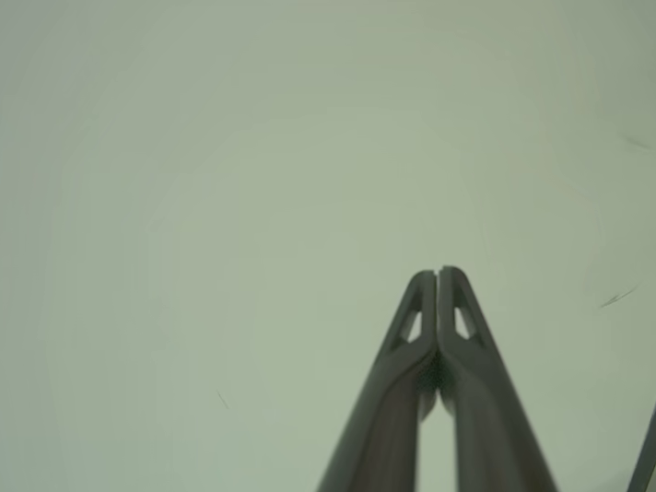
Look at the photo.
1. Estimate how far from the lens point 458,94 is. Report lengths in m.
0.479
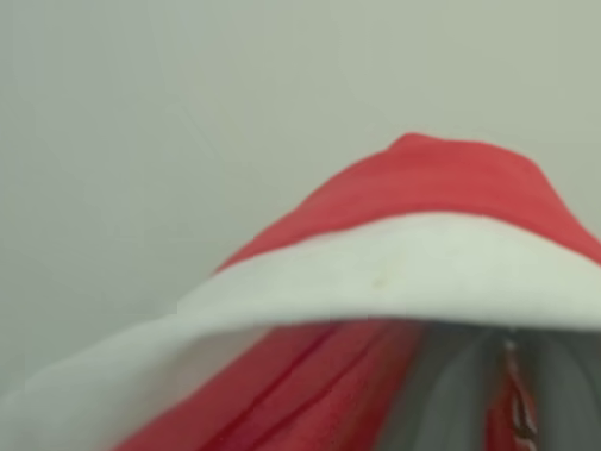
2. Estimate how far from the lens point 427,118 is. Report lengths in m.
0.526
